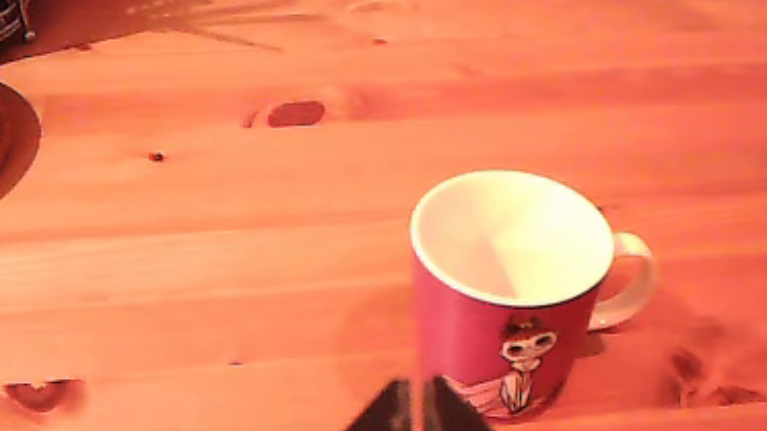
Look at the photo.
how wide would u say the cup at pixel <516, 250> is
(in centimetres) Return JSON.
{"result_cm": 8.7}
